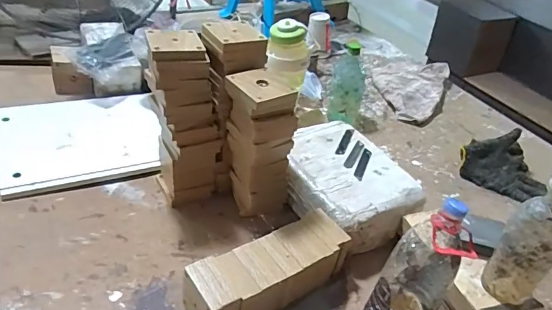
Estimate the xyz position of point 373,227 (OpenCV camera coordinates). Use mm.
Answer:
(169, 126, 754)

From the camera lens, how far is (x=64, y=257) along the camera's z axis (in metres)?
0.672

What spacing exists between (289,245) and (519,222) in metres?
0.324

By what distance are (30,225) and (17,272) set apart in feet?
0.315

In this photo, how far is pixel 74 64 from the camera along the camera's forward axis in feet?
3.251

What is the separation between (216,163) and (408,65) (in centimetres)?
79.0

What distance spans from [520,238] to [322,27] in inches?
35.87

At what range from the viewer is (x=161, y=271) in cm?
68.9

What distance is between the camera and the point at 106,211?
0.769 meters

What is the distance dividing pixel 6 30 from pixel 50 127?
0.575 metres

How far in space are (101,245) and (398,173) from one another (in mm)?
541

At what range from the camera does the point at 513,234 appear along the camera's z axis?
600 millimetres

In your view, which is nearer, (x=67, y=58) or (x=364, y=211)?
(x=364, y=211)

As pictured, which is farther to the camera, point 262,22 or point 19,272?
point 262,22

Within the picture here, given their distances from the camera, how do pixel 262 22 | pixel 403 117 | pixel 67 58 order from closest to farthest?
pixel 67 58 < pixel 403 117 < pixel 262 22

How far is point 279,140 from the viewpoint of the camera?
2.366ft

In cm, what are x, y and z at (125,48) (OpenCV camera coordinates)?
(-35.5, -25.2, 102.9)

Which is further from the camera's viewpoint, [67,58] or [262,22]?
[262,22]

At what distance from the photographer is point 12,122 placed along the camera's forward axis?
89.1 cm

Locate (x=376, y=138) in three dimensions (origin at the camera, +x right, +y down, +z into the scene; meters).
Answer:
(0.248, -0.040, 1.077)

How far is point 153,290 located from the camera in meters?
0.663

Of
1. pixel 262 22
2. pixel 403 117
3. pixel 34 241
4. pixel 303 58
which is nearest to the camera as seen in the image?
pixel 34 241

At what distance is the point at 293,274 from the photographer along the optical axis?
629mm
